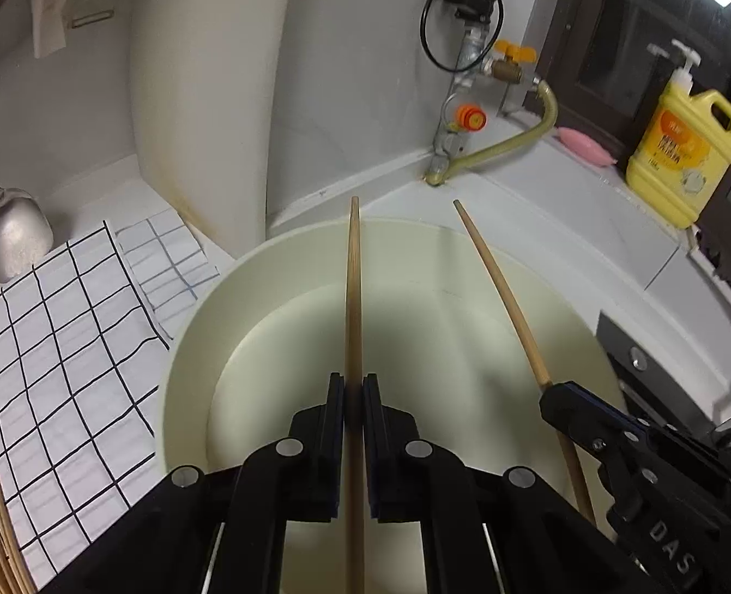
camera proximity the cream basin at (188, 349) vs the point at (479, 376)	cream basin at (188, 349)
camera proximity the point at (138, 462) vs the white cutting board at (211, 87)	point at (138, 462)
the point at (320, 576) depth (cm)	13.3
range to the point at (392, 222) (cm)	25.3
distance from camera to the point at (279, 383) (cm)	21.0
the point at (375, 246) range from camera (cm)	26.3
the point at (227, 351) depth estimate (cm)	20.4
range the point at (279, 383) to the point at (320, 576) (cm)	12.6
